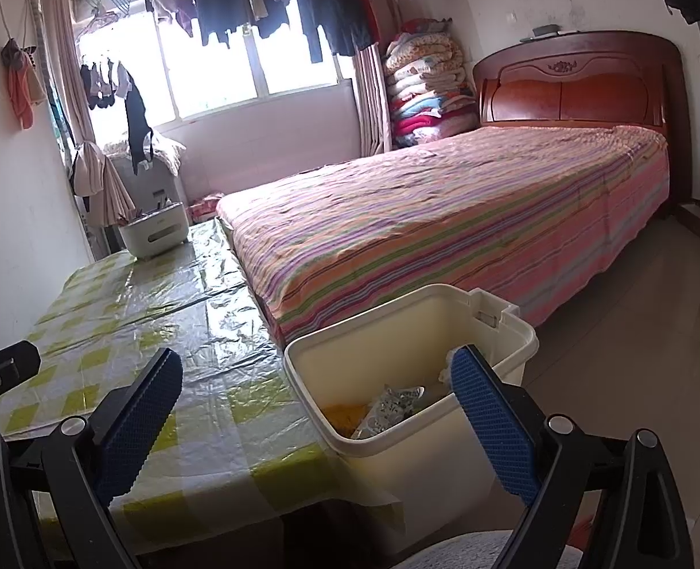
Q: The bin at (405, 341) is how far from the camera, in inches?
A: 16
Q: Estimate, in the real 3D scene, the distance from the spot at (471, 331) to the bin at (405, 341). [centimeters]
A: 8
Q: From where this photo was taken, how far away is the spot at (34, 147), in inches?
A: 39
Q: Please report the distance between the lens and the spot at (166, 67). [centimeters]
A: 218
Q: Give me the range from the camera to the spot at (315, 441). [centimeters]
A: 25
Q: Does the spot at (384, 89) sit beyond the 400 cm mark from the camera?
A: No.
